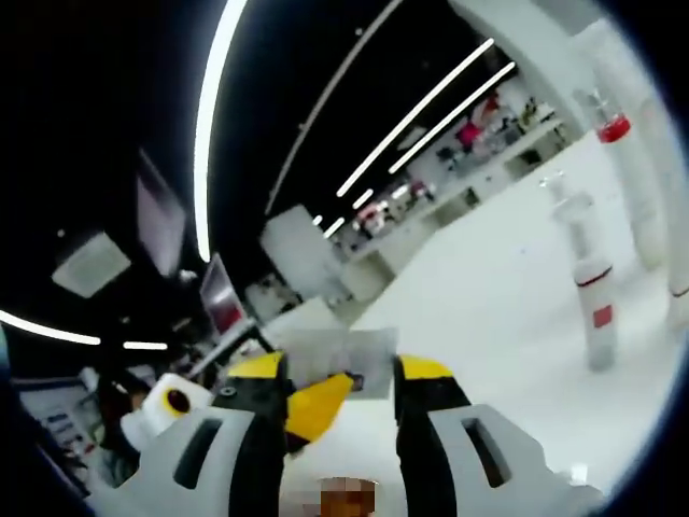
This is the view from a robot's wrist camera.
Q1. distance from point (383, 297) to the white table at (484, 312)?
A1. 0.43 meters

Q2. Is the white table at (484, 312) further back in the scene than point (505, 257)?
A2. no

Q3. Straight-line distance, point (196, 129) to point (301, 128)?
A3. 1.60 meters

